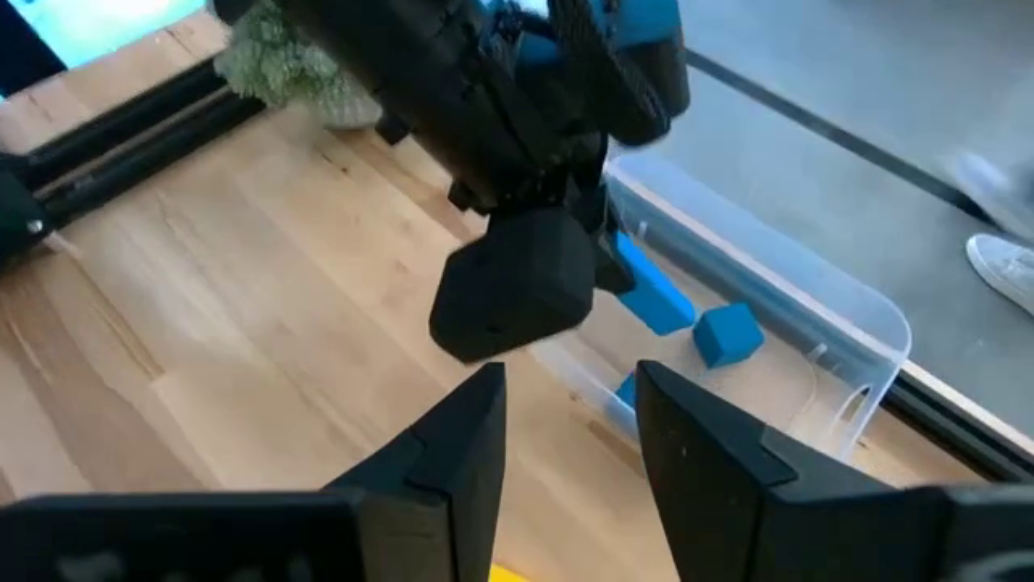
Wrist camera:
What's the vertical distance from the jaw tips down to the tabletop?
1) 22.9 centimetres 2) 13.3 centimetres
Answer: 1
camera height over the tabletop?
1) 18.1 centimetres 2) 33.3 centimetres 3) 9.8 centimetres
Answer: 2
